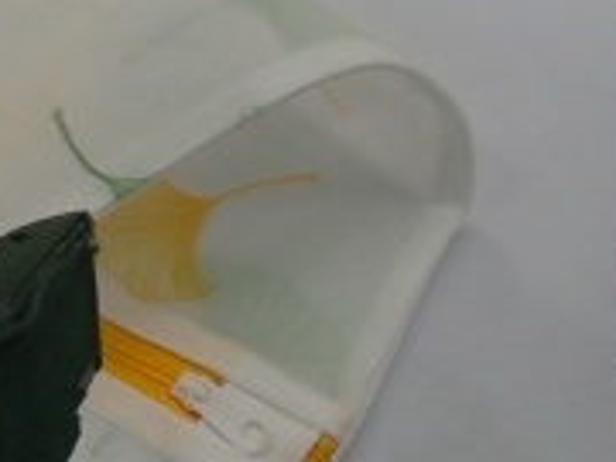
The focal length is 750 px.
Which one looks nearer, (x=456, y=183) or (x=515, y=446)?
(x=515, y=446)

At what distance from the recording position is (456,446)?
167 millimetres

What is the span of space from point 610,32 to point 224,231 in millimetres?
154

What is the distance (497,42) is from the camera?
0.814ft

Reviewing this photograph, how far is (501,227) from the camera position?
20.3 cm

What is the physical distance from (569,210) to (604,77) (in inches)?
2.36

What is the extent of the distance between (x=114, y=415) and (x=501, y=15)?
0.18 meters

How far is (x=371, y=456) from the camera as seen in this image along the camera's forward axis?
165 millimetres

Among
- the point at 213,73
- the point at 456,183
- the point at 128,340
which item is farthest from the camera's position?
the point at 456,183

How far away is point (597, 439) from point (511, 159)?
0.08 m

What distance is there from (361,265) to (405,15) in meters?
0.10

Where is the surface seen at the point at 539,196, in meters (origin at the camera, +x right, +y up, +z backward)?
(0.065, 0.010, -0.210)

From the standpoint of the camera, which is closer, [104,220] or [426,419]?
[426,419]

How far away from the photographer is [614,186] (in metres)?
0.21

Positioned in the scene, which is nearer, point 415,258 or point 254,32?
point 254,32

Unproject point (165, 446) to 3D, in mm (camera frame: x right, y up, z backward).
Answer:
(-31, -47, -162)

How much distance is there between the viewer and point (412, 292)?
18.9 cm

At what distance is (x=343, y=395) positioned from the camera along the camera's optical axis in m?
0.17

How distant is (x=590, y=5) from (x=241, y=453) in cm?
19.9

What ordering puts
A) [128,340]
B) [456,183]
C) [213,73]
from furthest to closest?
[456,183], [128,340], [213,73]

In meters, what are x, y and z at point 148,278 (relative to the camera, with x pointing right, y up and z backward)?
(-0.040, -0.012, -0.189)

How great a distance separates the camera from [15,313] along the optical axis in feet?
0.24

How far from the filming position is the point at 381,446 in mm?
166
